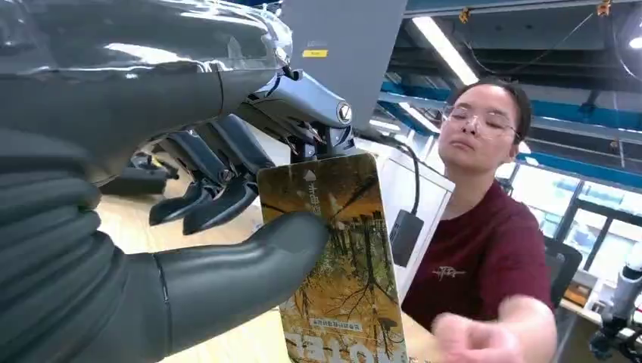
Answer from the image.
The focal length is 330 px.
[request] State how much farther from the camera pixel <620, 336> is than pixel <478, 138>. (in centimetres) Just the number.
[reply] 87.2
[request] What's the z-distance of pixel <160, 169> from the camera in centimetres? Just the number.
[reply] 66.4
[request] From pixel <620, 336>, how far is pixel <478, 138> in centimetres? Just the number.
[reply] 163.9
